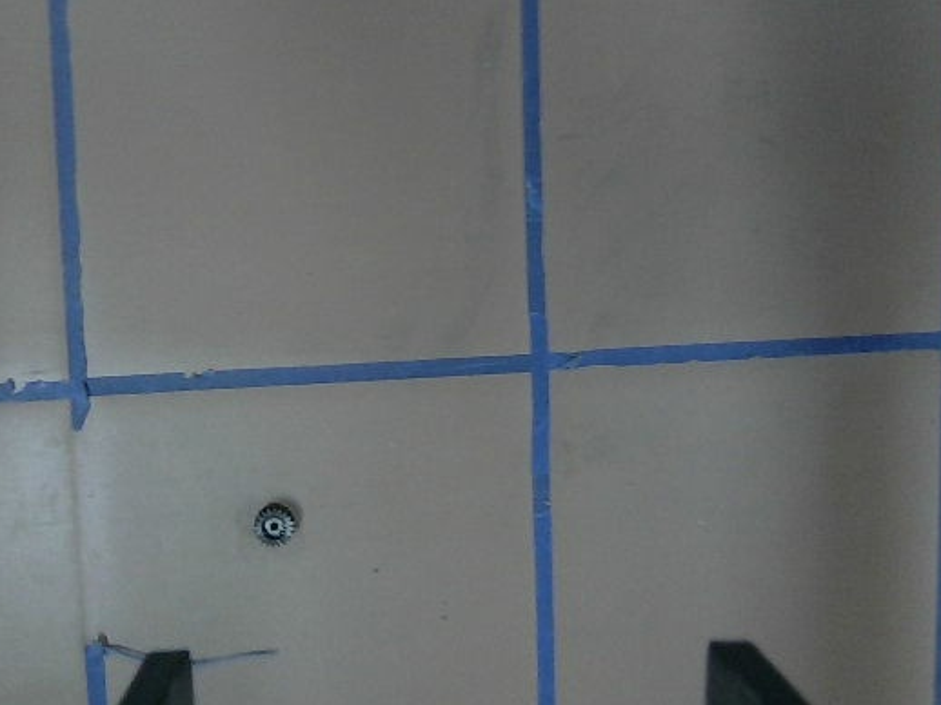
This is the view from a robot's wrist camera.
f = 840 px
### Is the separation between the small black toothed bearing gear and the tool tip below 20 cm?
no

